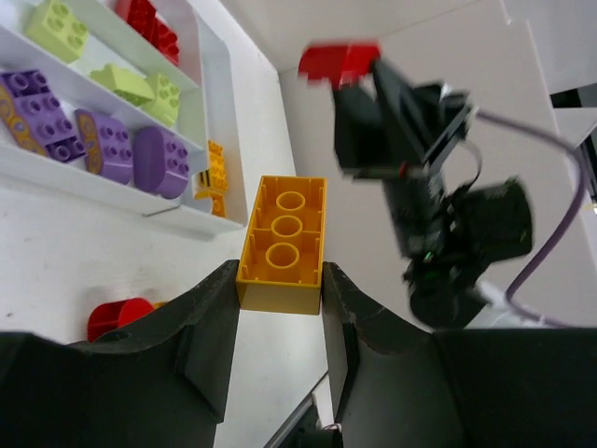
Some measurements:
Prompt: Which of these is closer to the viewer: the spot at column 312, row 328 or the spot at column 178, row 413?
Response: the spot at column 178, row 413

Prompt: Based on this photo, what's the distance between the spot at column 361, row 119 and the spot at column 233, row 398? Give it in inches. Round it.
Response: 13 inches

Prompt: Along the viewing direction, how far away is the spot at column 429, row 286? Give it in inches. Round it.
Response: 14 inches

Prompt: The spot at column 281, row 106 further away than the spot at column 361, row 119? Write 1 for yes and 0 for no.
Response: 1

Prompt: closer one? the spot at column 557, row 49 / the spot at column 233, row 398
Response: the spot at column 233, row 398

Prompt: What's the straight distance from the spot at column 312, row 328 over to the spot at column 557, row 49? Give it in inches. Round it.
Response: 44 inches

Prompt: How far off is the spot at column 178, row 413 from the spot at column 281, row 106? Give it in inches. Round it.
Response: 33 inches

